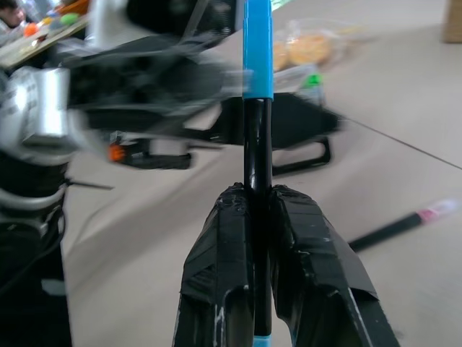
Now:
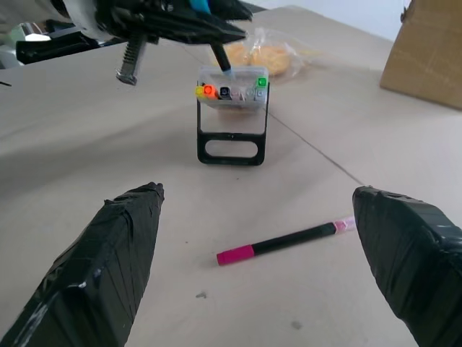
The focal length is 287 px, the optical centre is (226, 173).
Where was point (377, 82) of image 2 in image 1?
[437, 38]
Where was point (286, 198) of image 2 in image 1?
[364, 194]
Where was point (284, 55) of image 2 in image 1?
[323, 41]
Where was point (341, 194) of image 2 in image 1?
[428, 178]
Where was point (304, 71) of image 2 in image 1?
[349, 51]
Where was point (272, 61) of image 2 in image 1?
[311, 50]
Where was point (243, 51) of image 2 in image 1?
[279, 49]
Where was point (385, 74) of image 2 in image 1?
[448, 27]
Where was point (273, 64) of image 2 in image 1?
[313, 54]
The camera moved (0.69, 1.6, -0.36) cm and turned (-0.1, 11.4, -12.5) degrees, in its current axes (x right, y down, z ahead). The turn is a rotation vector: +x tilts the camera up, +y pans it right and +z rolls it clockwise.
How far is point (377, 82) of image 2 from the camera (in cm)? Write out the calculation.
Match in image 1: (437, 38)
Lens distortion: small
Without the rotation = (437, 38) rotated by (0.1, -11.4, 12.5) degrees = (380, 91)
Disparity in y = 91 - 82 = 9 px, too small to triangulate
Depth ≈ 45.5 cm
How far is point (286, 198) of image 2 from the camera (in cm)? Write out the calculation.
Match in image 1: (364, 194)
Lens distortion: small
Without the rotation = (364, 194) rotated by (0.1, -11.4, 12.5) degrees = (292, 214)
Disparity in y = 214 - 198 = 16 px
Pixels from centre = 214 - 173 = 41 px
Depth = (focal length × move down - pixels from centre × move ahead) / disparity = (287 × 1.6 - 41 × (-0.36)) / 16 = (459.2 - (-14.76)) / 16 = 473.96 / 16 = 29.6 cm
